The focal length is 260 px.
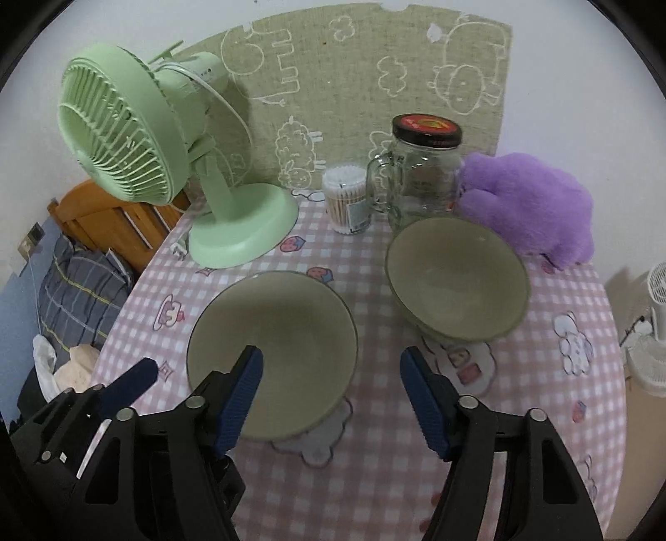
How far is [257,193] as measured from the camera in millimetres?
355

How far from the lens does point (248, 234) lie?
30.5 cm

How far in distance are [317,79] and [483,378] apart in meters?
0.373

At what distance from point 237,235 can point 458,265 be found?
0.843ft

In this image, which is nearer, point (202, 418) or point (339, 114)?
point (202, 418)

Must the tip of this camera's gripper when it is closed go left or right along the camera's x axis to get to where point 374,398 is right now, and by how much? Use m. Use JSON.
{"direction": "right", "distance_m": 0.034}

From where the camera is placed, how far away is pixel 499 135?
23.5 centimetres

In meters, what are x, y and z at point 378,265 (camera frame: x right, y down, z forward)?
(0.052, -0.022, 0.276)

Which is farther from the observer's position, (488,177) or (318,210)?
(318,210)

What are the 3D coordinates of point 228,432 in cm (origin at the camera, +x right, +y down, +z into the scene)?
(-3.4, 4.9, 7.1)

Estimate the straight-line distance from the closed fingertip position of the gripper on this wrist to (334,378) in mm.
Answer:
31

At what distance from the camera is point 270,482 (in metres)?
0.160

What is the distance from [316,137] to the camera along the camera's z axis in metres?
0.312

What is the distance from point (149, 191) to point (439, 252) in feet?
0.903

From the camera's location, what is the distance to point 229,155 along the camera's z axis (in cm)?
35.6

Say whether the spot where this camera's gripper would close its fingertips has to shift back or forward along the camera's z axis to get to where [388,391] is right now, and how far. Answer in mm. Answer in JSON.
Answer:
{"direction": "forward", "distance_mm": 69}

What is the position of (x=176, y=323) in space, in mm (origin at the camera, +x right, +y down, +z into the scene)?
(-183, 45, 263)

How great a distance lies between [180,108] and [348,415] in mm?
323

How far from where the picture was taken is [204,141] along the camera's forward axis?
23.3 cm

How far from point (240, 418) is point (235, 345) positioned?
0.118 metres

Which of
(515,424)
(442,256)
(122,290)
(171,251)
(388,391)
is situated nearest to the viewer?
(515,424)

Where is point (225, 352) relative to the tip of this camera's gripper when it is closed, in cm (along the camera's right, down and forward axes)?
(-8.4, 1.6, 5.6)

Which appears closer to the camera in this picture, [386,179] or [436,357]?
[436,357]

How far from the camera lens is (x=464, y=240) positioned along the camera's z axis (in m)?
0.210

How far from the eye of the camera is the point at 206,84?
0.180 meters

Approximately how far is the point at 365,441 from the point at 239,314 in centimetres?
14.3

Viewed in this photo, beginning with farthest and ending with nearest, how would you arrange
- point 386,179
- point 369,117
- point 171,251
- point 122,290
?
point 122,290, point 171,251, point 369,117, point 386,179
